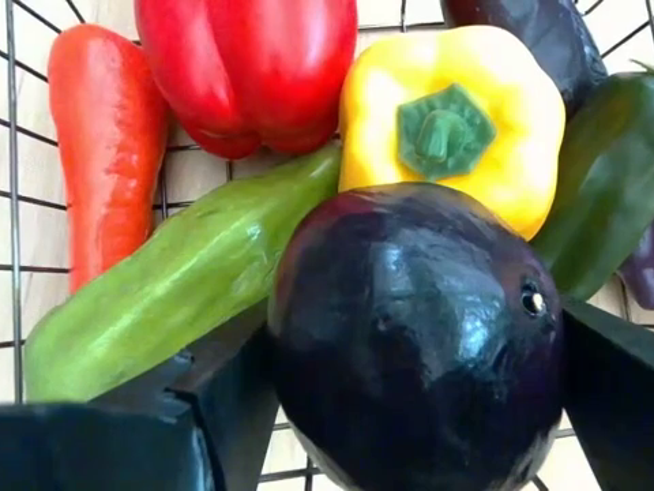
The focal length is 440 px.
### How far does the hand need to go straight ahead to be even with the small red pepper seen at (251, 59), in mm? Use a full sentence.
Moving straight along its axis, the tool tip reaches the level of the small red pepper seen at (251, 59) after 48 mm.

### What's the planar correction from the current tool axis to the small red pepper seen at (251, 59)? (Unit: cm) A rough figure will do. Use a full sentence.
The in-plane displacement from the gripper axis to the small red pepper seen at (251, 59) amounts to 5 cm left and 6 cm up.

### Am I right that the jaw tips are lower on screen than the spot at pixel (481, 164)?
Yes.

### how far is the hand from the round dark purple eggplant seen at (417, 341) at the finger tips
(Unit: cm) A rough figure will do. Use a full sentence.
Distance from the claw tips to the round dark purple eggplant seen at (417, 341) is estimated at 4 cm.

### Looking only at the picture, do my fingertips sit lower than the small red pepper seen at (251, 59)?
Yes.

